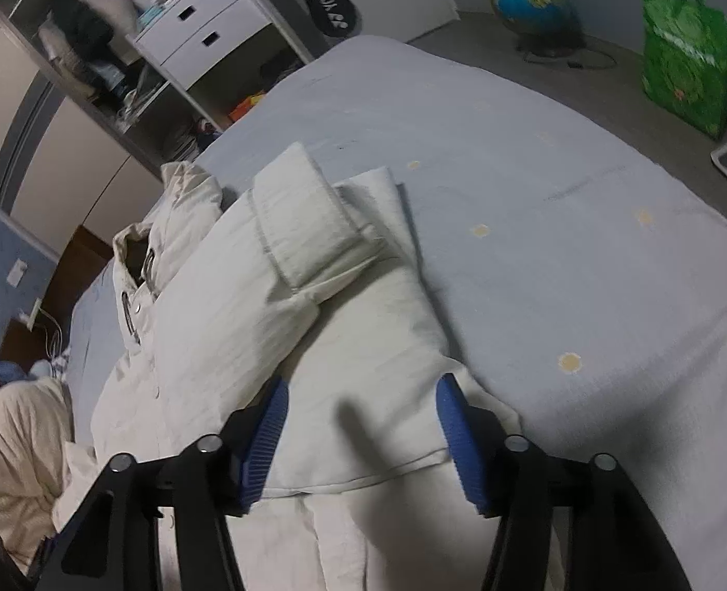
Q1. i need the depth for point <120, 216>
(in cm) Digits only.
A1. 122.7

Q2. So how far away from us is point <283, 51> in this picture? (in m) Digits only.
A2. 1.327

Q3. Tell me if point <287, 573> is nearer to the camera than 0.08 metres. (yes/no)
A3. No

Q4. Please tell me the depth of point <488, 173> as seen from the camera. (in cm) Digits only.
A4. 22.5

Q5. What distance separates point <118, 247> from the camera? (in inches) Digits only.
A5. 14.8

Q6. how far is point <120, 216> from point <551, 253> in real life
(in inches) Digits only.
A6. 68.3

